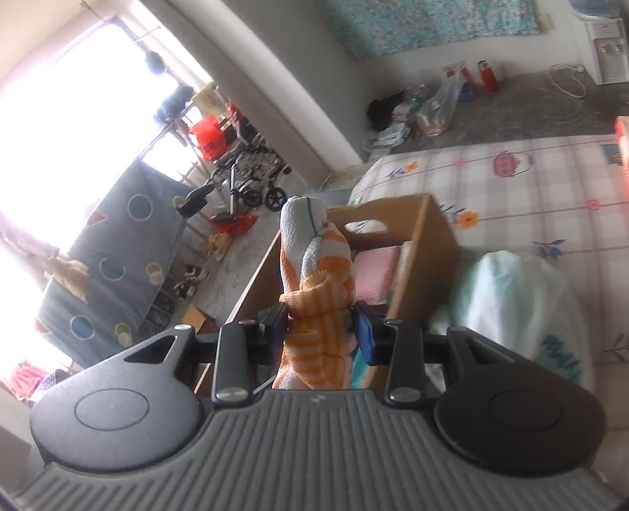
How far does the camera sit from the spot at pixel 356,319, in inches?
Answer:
~4.5 in.
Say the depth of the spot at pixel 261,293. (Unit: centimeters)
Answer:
~49.3 cm.
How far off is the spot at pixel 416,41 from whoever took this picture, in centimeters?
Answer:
~136.2 cm.
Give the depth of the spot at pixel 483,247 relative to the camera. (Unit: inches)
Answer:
~15.1 in.
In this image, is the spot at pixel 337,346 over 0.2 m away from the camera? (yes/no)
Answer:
No.
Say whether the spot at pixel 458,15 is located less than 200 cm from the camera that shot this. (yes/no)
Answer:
Yes.
